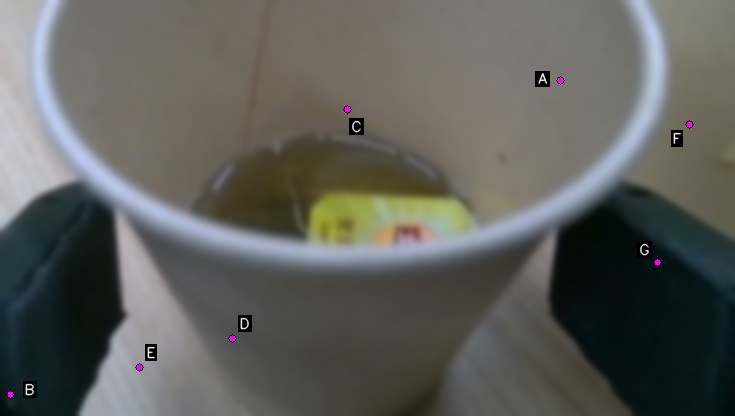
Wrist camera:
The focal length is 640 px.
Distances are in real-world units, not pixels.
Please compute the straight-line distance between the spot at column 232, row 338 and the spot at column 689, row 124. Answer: 98 millimeters
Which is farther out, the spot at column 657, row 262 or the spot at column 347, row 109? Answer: The spot at column 347, row 109
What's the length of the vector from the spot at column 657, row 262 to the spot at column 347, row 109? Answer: 63 millimeters
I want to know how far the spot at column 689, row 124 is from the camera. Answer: 132 millimeters
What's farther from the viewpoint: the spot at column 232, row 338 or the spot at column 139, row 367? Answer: The spot at column 139, row 367
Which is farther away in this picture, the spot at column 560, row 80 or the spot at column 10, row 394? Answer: The spot at column 560, row 80
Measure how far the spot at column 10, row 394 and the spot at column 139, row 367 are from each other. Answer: 73 millimeters
